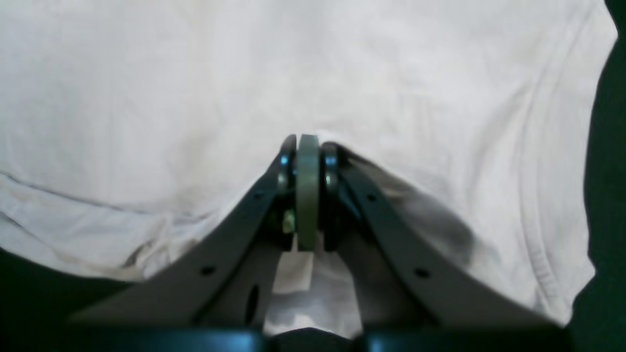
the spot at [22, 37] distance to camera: 250 mm
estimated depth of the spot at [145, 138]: 211 mm
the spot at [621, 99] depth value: 140 mm
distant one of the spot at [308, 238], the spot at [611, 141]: the spot at [611, 141]
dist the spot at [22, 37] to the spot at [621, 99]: 465 mm
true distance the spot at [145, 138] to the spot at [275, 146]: 110 mm
